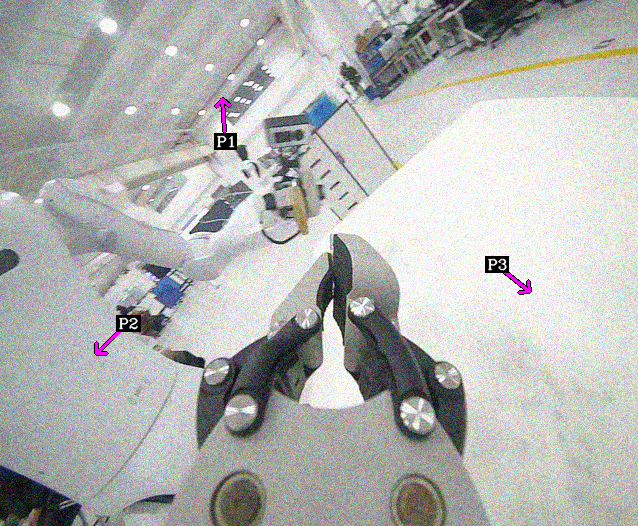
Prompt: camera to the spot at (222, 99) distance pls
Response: 5561 mm.

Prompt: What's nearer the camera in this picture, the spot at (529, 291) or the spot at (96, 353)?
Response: The spot at (529, 291).

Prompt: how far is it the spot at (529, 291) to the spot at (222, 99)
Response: It's about 6974 mm.

